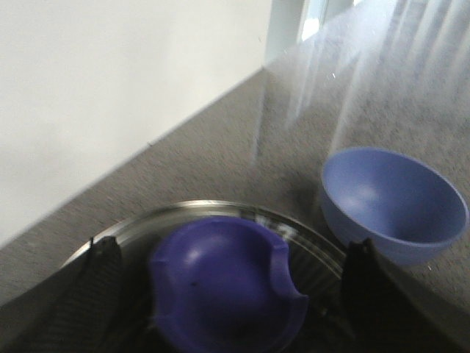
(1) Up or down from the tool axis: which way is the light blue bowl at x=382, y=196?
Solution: down
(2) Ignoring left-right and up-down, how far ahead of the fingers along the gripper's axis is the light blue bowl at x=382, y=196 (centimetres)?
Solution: 29.1
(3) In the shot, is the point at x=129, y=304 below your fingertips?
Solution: yes
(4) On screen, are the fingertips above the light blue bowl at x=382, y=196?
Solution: no
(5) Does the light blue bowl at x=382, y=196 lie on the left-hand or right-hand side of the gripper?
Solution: right
